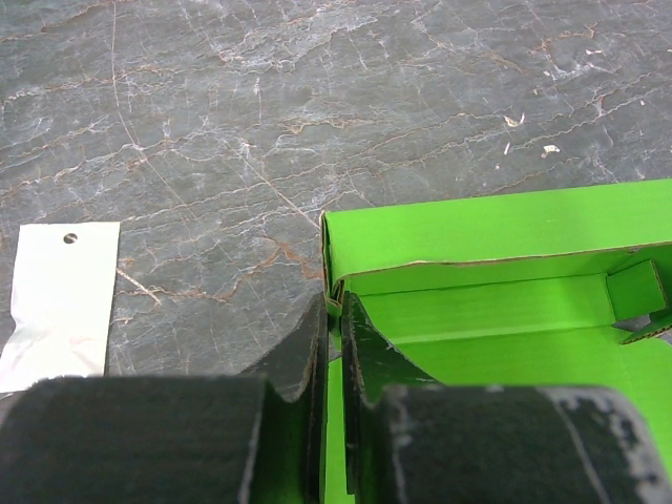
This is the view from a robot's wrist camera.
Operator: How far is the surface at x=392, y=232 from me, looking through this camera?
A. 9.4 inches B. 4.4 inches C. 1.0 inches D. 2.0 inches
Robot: B
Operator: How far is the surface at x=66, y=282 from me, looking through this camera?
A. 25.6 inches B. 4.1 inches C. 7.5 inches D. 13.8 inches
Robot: C
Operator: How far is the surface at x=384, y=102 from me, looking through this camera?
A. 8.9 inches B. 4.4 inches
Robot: A
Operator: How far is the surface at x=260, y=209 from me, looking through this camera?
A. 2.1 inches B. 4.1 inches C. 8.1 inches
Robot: C
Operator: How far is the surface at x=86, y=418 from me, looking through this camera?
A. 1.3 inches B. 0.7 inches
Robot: A
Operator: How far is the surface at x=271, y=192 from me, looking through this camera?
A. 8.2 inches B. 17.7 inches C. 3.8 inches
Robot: A
